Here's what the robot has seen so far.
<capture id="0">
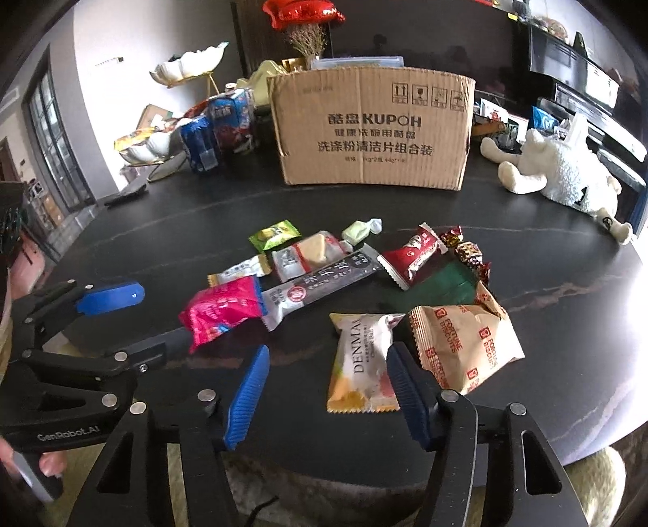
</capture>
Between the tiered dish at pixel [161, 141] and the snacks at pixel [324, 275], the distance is 17.7 in.
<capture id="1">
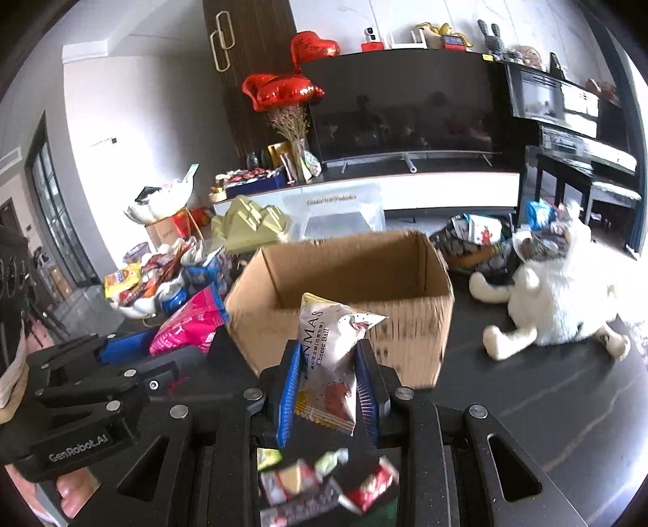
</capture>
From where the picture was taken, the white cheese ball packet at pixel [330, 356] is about 4.3 in away.
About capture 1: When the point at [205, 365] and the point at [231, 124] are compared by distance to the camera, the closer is the point at [205, 365].
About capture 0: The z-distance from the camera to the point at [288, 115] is 9.3 in.
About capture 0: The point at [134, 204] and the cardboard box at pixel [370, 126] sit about 19.0 in from each other.
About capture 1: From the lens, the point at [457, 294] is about 16.1 in away.
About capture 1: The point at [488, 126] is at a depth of 45.2 in.
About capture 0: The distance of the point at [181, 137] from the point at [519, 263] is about 21.1 in.
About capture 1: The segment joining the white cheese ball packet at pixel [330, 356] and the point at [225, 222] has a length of 19.7 in.
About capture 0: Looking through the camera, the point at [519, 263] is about 7.8 in away.
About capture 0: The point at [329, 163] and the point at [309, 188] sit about 1.8 in from each other.
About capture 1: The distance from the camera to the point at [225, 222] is 20.5 in.
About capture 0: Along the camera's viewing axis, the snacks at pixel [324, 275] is 7.6 in out.
